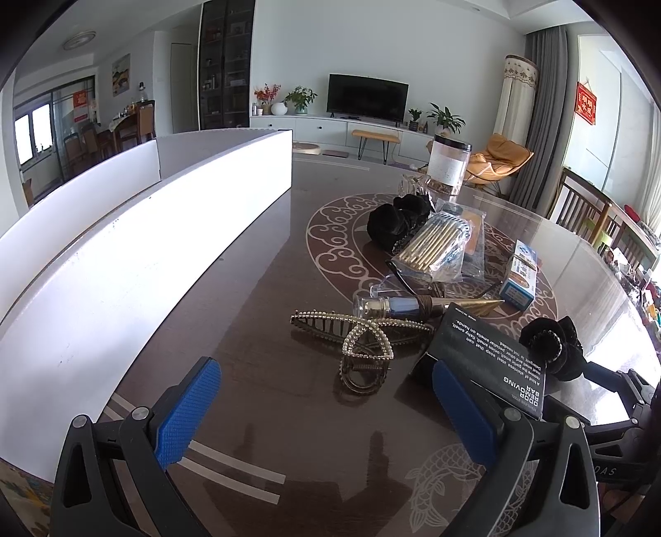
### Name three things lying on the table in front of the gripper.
Hair claw clip, black box, cotton swabs

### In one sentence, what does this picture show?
A two-fingered gripper with blue pads reaches over a shiny brown table holding small personal items, with a living room in the background.

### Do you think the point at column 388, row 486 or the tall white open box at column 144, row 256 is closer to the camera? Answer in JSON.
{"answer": "point at column 388, row 486"}

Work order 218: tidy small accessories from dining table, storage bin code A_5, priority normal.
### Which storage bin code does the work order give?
A_5

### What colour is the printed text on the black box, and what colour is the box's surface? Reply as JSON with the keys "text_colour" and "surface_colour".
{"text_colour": "white", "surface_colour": "black"}

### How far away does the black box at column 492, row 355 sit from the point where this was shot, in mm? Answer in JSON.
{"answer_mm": 146}

